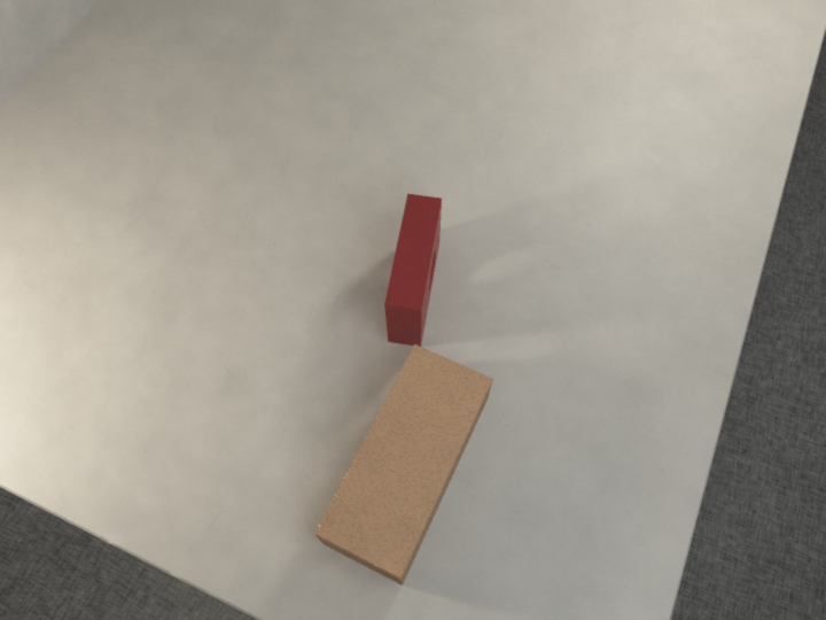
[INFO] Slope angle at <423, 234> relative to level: 0 degrees
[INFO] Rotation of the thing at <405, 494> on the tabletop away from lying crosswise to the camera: 64 degrees
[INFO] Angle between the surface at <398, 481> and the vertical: 90 degrees
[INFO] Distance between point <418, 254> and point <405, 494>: 211 mm
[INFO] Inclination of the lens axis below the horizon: 64 degrees
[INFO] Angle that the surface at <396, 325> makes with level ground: 90 degrees
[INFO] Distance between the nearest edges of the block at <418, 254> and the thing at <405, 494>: 22 mm
